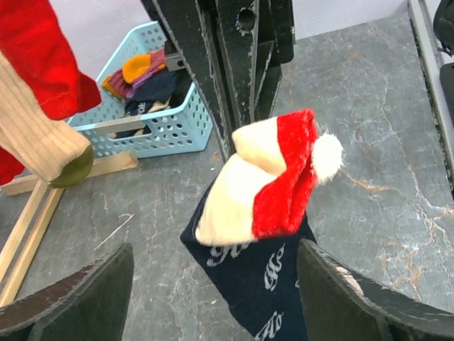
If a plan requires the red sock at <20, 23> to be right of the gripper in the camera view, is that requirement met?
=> No.
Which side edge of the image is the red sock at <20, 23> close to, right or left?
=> Left.
